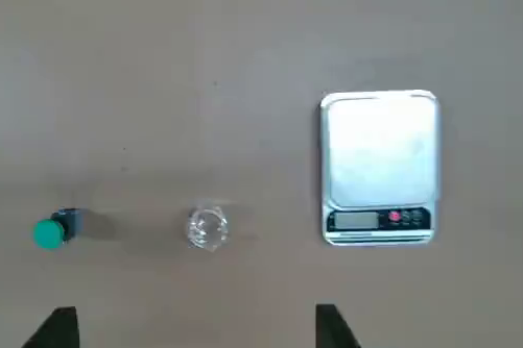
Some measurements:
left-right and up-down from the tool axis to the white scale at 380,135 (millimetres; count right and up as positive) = [208, 52]
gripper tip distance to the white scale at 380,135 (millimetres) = 424
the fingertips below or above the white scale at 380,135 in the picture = below
